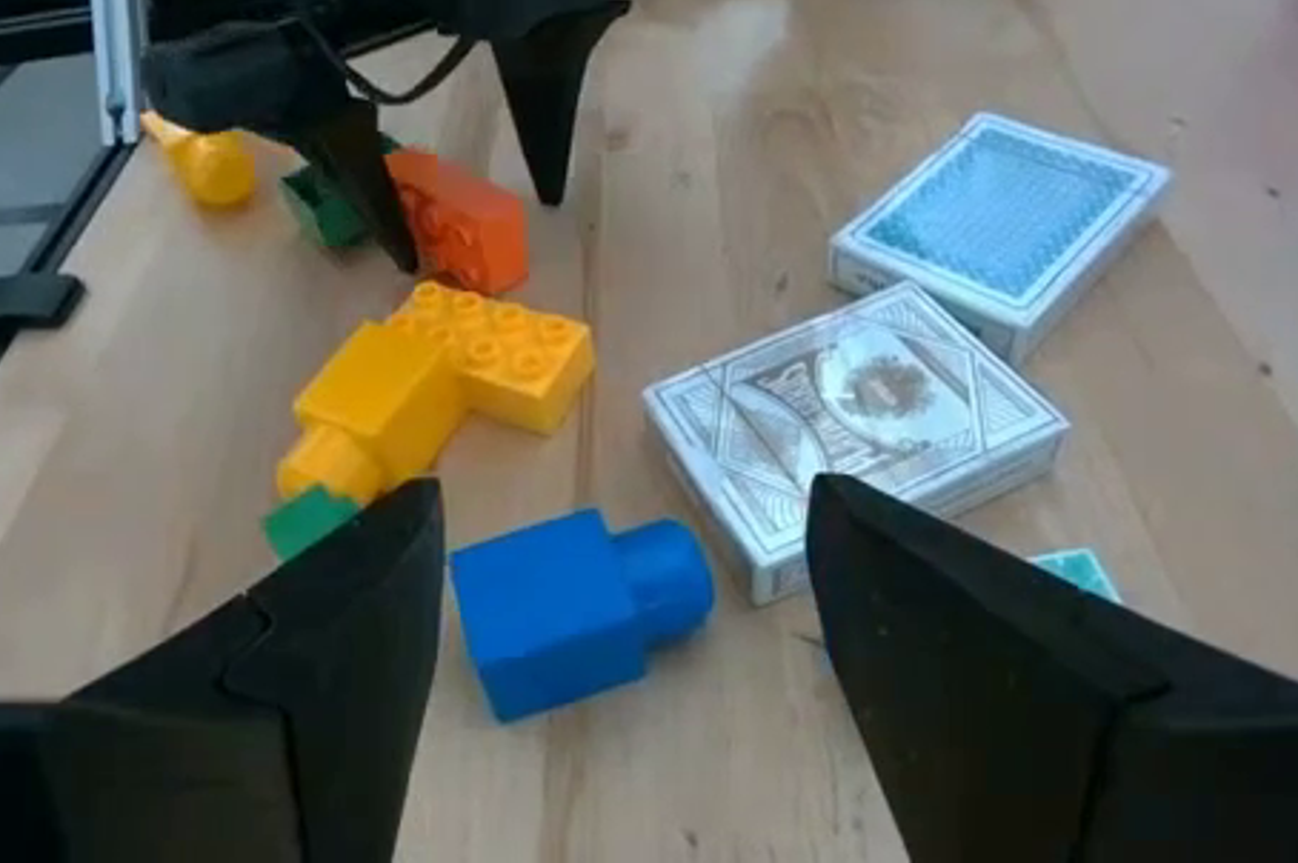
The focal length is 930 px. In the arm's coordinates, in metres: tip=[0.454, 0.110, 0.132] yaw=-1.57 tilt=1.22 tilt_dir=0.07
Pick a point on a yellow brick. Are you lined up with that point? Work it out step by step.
Yellow brick: at (518, 350)
Going straight down, the gripper lands: below the picture
Error right in the picture ≈ -0.035 m
Error up in the picture ≈ 0.143 m
Picture right, in the arm's axes = (cos(yaw), sin(yaw)) = (cos(-1.57), sin(-1.57)) = (0.001, -1.000)
Picture up, in the arm's axes = (-sin(yaw), cos(yaw)) = (1.000, 0.001)
Move = error right × picture right + error up × picture up = -0.035 × (0.001, -1.000) + 0.143 × (1.000, 0.001) = (0.143, 0.035) m
New position = tip + move = (0.454, 0.110) + (0.143, 0.035) = (0.597, 0.145) m
Distance to move = √(0.143² + 0.035²) = 0.147 m
Lined up (within 0.02 m)? 0.147 ≥ 0.02, so no
